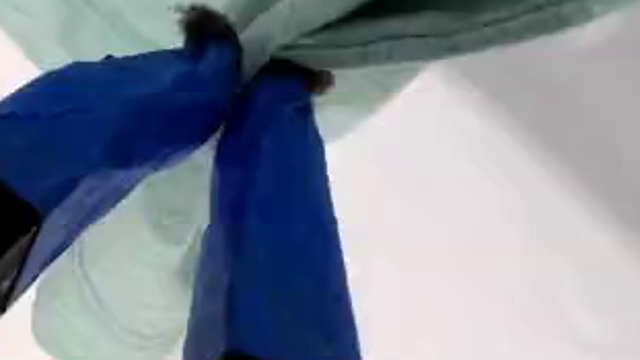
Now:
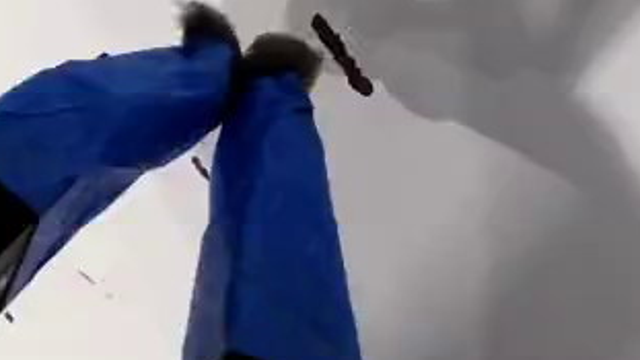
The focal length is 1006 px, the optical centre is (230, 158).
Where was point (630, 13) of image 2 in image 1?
out of view
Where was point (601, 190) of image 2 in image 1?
out of view
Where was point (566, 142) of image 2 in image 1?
out of view
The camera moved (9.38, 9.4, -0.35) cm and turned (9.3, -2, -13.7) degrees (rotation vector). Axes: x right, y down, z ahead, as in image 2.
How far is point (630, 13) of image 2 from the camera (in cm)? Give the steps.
In image 1: out of view, so can't triangulate
Estimated depth ≈ 13.6 cm
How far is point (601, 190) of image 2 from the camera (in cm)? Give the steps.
In image 1: out of view, so can't triangulate
Estimated depth ≈ 14.4 cm
